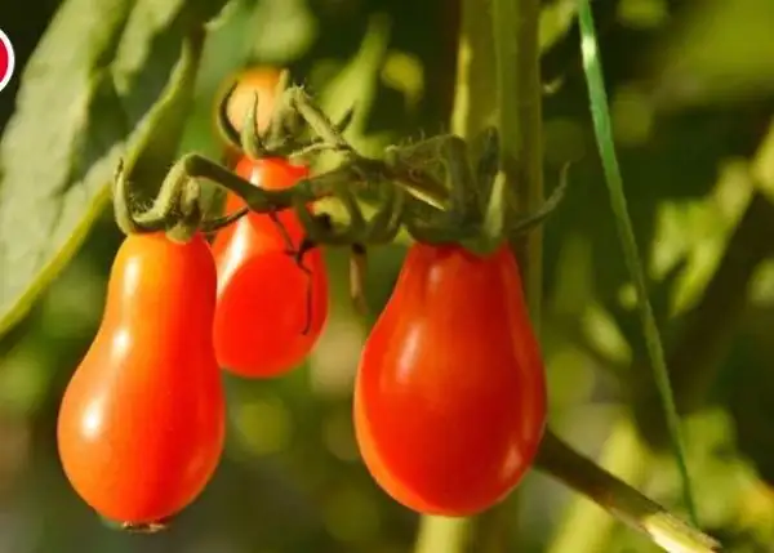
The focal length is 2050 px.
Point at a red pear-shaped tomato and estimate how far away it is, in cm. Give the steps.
Location: (147, 386)
Edge pixels: (127, 522), (170, 241)
Apparent size = sqrt((170 - 127)^2 + (522 - 241)^2) = 284 px
Physical size ≈ 4.5 cm
Distance from the camera = focal length * physical size / apparent size = 2050 * 4.5 / 284 = 32.5 cm
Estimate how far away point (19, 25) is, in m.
0.39
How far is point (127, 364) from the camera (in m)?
0.32
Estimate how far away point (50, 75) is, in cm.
36.8
